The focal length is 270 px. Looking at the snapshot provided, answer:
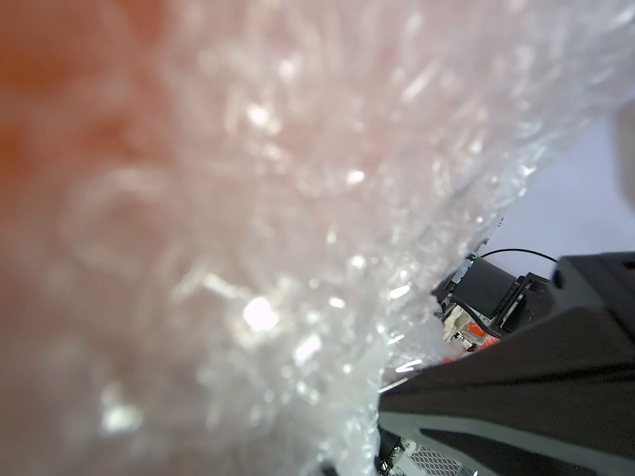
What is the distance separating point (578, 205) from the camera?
576 millimetres

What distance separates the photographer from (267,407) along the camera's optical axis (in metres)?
0.063

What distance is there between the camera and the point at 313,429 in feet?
0.235

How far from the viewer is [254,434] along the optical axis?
0.064 m

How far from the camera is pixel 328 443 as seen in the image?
77 millimetres

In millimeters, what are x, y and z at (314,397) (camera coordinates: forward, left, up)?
(73, 1, -40)

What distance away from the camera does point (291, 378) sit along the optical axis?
6.6 cm

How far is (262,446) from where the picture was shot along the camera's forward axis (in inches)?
2.48

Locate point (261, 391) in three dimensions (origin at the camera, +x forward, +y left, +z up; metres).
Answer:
(0.061, 0.013, -0.033)

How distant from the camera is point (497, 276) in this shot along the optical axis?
1.390 ft

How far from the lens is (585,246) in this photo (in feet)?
2.016
